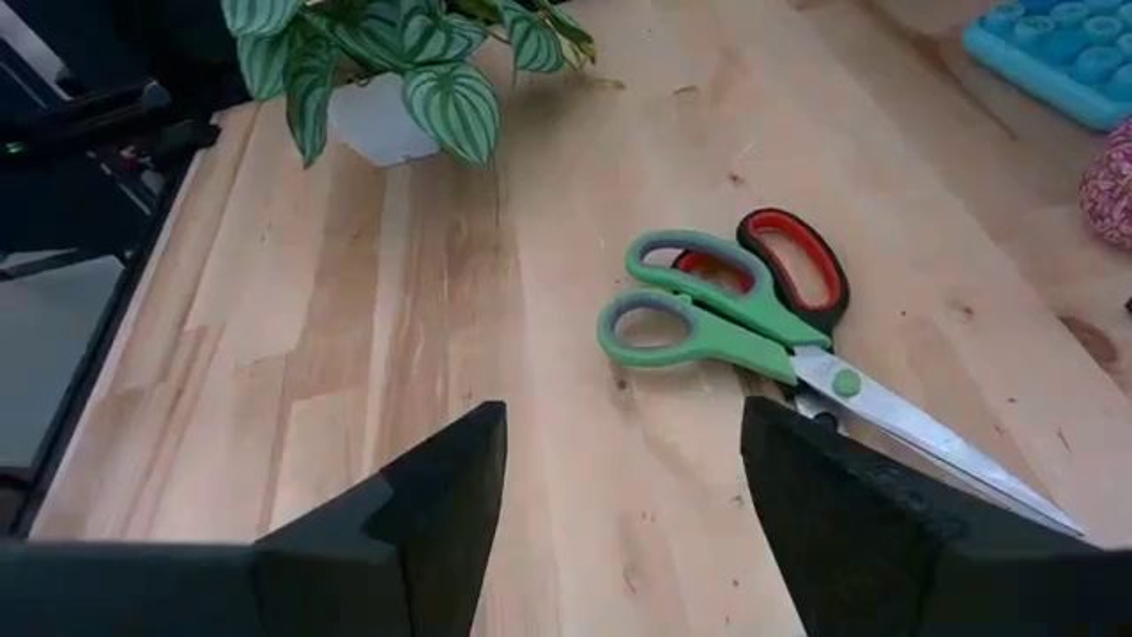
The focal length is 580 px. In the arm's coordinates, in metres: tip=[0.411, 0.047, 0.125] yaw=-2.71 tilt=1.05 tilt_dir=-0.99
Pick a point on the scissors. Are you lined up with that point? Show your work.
Scissors: pixel (761, 337)
Spot straight below the gripper: (687, 590)
Gap right in the picture ≈ 0.044 m
Gap up in the picture ≈ 0.092 m
Picture right, in the arm's axes = (cos(yaw), sin(yaw)) = (cos(-2.71), sin(-2.71)) = (-0.908, -0.418)
Picture up, in the arm's axes = (-sin(yaw), cos(yaw)) = (0.418, -0.908)
Move = gap right * picture right + gap up * picture up = 0.044 * (-0.908, -0.418) + 0.092 * (0.418, -0.908) = (-0.001, -0.102) m
Target = tip + move = (0.411, 0.047) + (-0.001, -0.102) = (0.410, -0.055) m
Length of the move = sqrt((-0.001)^2 + (-0.102)^2) = 0.102 m
Lined up (within 0.02 m)? 0.102 >= 0.02, so no
